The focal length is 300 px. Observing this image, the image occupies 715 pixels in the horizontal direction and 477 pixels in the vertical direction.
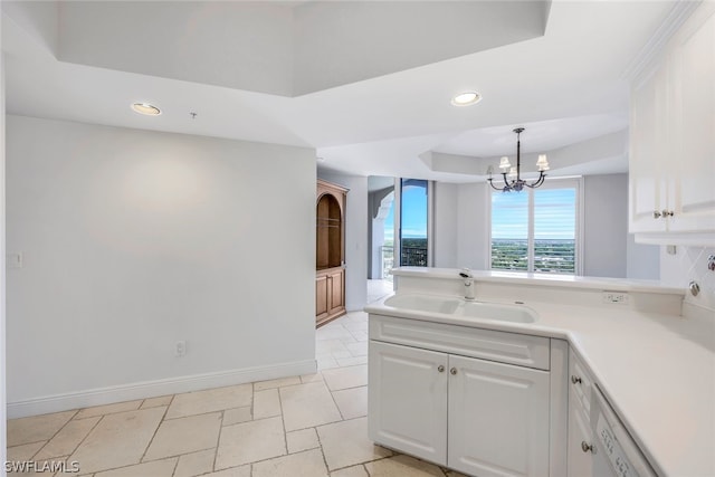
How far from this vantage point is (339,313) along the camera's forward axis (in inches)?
196

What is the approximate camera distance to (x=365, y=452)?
1.90 meters

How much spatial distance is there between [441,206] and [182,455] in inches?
207

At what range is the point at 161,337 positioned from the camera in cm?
259

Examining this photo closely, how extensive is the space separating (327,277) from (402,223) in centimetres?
203

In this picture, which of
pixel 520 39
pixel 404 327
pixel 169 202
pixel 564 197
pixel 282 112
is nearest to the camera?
pixel 520 39

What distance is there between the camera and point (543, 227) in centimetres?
546

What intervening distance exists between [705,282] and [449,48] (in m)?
1.72

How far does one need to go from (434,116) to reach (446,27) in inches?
29.2

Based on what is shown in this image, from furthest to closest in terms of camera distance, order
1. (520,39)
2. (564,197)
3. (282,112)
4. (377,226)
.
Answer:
(377,226)
(564,197)
(282,112)
(520,39)

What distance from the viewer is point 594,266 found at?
505cm

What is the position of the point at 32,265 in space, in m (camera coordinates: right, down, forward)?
(-2.41, 0.20, 2.27)

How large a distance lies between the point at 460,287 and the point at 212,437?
1.98m

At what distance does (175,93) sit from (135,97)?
301mm

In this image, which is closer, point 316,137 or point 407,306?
point 407,306

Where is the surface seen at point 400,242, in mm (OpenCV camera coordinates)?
(829, 86, 5875)

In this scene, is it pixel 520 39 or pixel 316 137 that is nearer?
pixel 520 39

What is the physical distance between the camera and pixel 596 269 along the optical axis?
505cm

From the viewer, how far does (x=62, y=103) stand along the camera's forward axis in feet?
6.55

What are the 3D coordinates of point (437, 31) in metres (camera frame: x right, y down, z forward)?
(0.39, -1.01, 1.49)

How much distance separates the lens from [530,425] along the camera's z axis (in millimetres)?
1460

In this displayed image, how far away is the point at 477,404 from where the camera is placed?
5.16 feet
